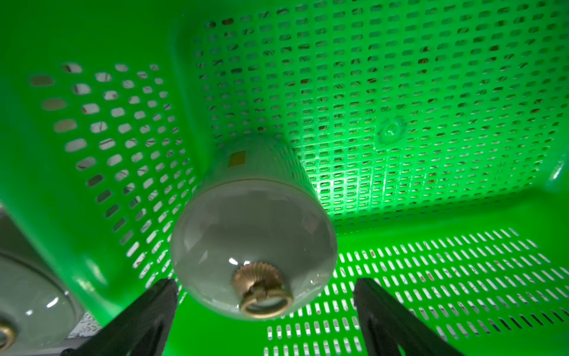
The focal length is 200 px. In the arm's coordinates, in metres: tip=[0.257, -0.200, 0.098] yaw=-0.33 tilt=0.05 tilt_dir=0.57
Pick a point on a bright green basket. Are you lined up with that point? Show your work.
Bright green basket: pixel (413, 97)
Spot straight below the gripper: (271, 288)
Error right in the picture ~ 0.110 m
Error up in the picture ~ 0.075 m
Picture right, in the arm's axes = (cos(yaw), sin(yaw)) = (cos(-0.33), sin(-0.33)) = (0.946, -0.324)
Picture up, in the arm's axes = (-sin(yaw), cos(yaw)) = (0.324, 0.946)
Move = error right * picture right + error up * picture up = 0.110 * (0.946, -0.324) + 0.075 * (0.324, 0.946) = (0.128, 0.035) m
New position = tip + move = (0.257, -0.200) + (0.128, 0.035) = (0.385, -0.165) m
Distance to move = sqrt(0.128**2 + 0.035**2) = 0.133 m
Lined up (within 0.02 m)? 0.133 >= 0.02, so no
